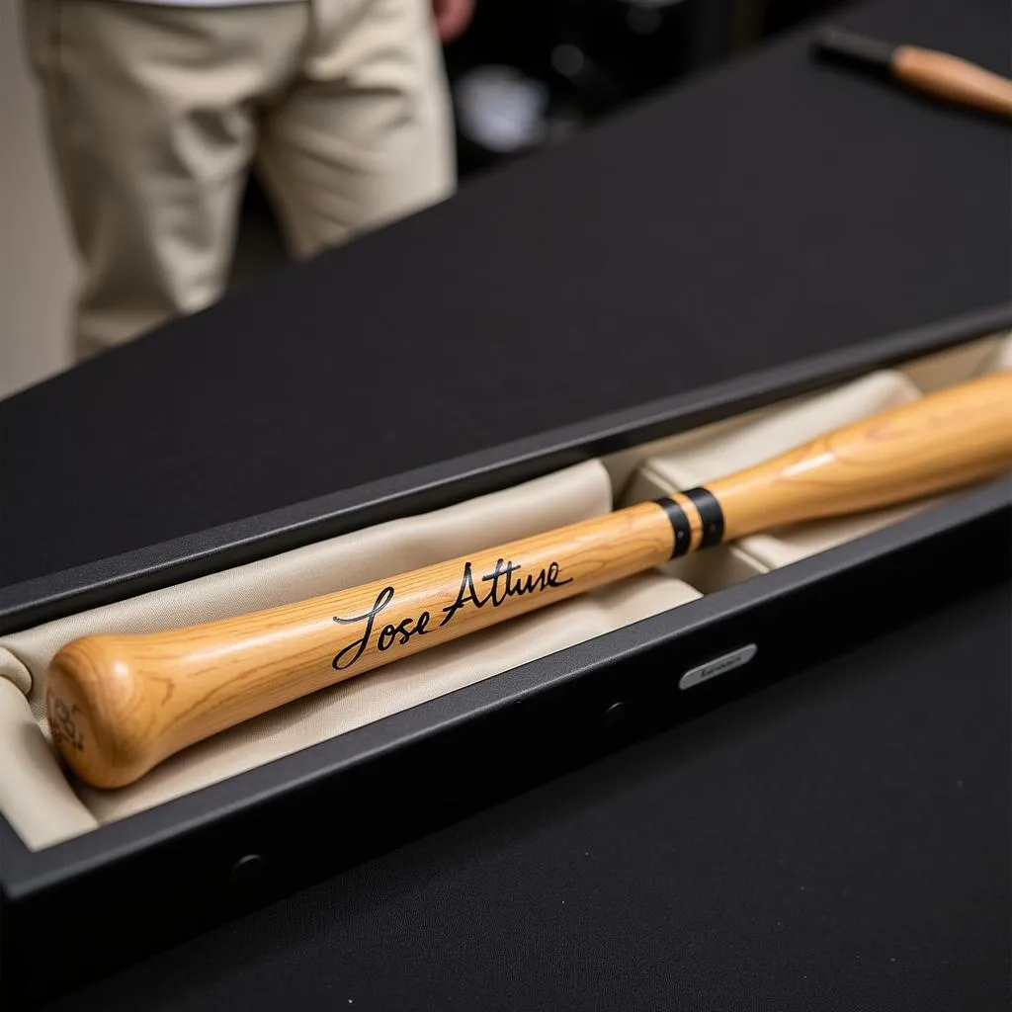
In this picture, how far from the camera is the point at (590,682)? 647 millimetres.
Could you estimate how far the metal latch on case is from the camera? 696 millimetres.
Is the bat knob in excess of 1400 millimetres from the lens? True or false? False.
